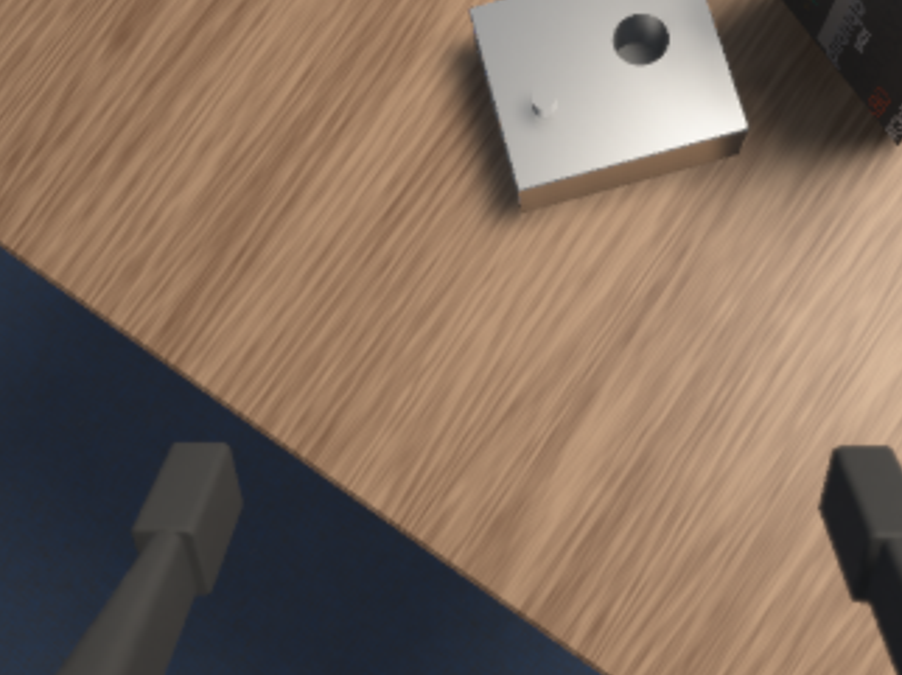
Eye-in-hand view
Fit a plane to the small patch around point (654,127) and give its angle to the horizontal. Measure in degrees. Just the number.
0
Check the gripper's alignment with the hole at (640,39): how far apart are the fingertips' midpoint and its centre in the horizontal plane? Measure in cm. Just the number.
17.7
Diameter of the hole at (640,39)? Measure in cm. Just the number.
2.1
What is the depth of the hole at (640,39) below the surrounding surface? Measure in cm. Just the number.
2.1
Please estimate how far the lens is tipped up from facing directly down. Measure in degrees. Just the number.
14
